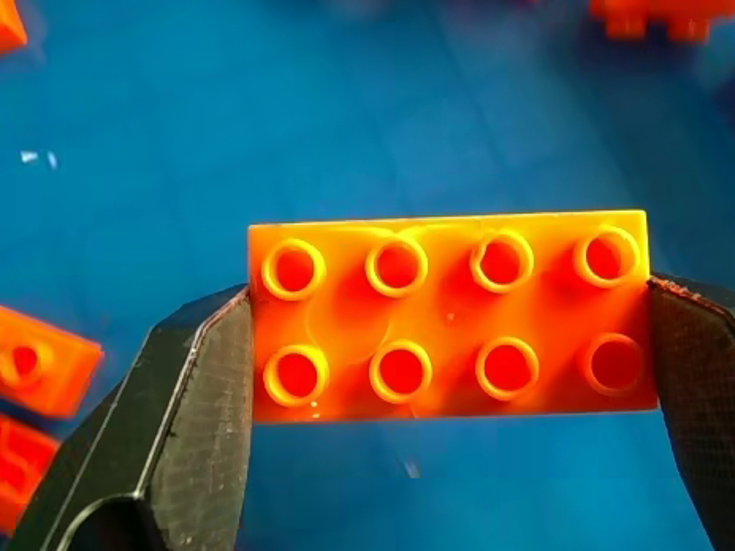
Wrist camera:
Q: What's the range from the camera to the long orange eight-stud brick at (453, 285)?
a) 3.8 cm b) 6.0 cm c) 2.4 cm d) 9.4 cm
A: d
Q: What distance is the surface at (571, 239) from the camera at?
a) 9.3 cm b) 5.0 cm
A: a
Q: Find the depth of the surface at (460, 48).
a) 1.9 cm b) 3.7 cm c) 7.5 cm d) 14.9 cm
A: d
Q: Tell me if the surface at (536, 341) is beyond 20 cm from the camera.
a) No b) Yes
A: a
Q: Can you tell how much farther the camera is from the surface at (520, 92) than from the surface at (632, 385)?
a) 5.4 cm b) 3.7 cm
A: a
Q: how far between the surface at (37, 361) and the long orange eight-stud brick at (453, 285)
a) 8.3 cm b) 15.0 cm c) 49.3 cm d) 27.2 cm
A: a
